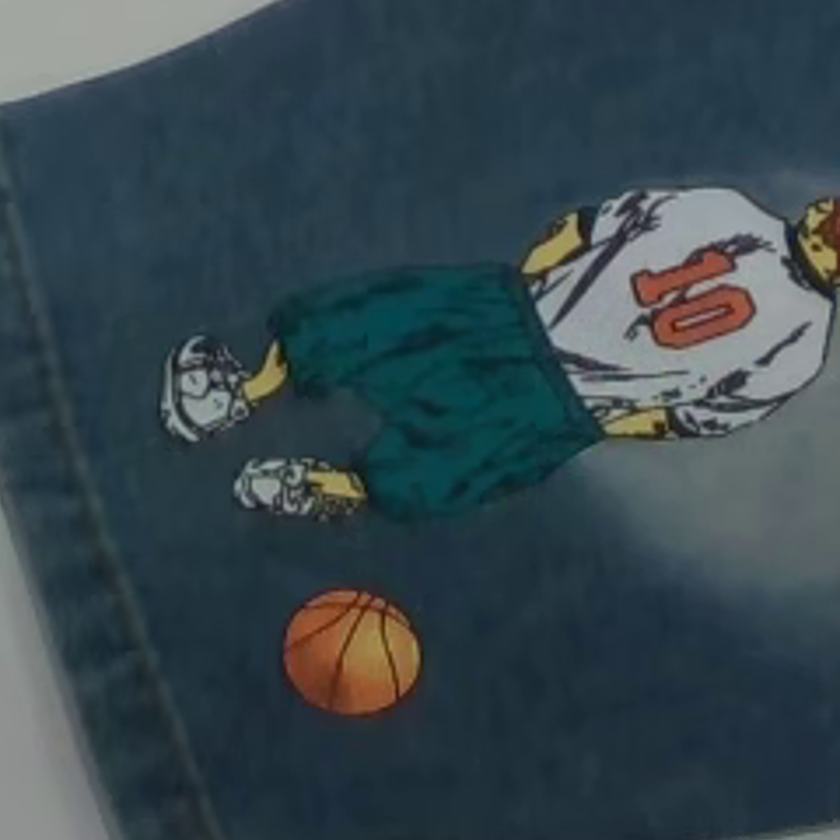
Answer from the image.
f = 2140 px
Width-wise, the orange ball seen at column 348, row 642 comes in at 26 millimetres.
